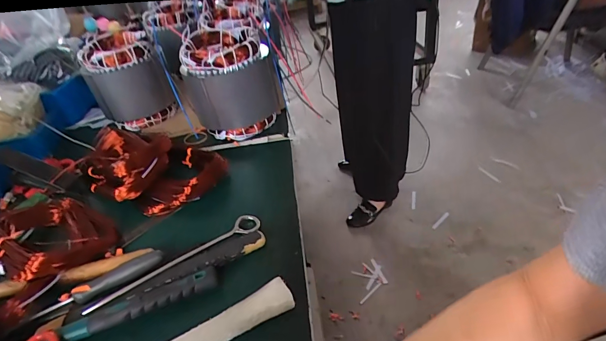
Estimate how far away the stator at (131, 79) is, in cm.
72.5
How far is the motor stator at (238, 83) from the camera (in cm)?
66.6
